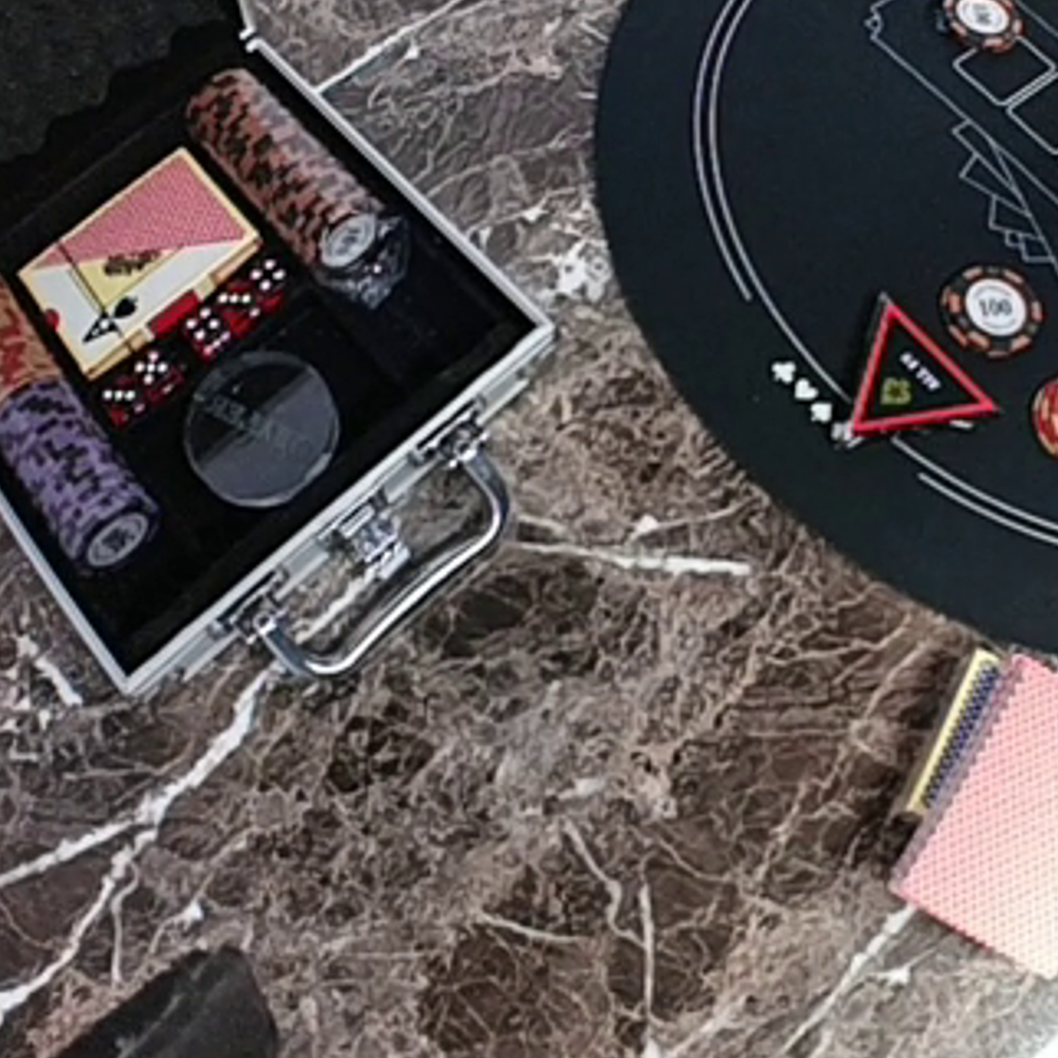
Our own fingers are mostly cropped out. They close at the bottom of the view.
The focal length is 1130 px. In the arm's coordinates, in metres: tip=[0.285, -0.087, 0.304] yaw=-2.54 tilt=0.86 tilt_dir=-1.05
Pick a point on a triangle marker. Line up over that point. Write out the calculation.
Triangle marker: at (915, 386)
Spot straight below the gripper: (636, 948)
Offset right in the picture: about 0.107 m
Offset up in the picture: about 0.211 m
Picture right, in the arm's axes = (cos(yaw), sin(yaw)) = (cos(-2.54), sin(-2.54)) = (-0.824, -0.566)
Picture up, in the arm's axes = (-sin(yaw), cos(yaw)) = (0.566, -0.824)
Move = offset right * picture right + offset up * picture up = 0.107 * (-0.824, -0.566) + 0.211 * (0.566, -0.824) = (0.031, -0.234) m
New position = tip + move = (0.285, -0.087) + (0.031, -0.234) = (0.316, -0.321) m
Distance to move = sqrt(0.031^2 + (-0.234)^2) = 0.236 m
Lined up already (within 0.02 m)? 0.236 >= 0.02, so no
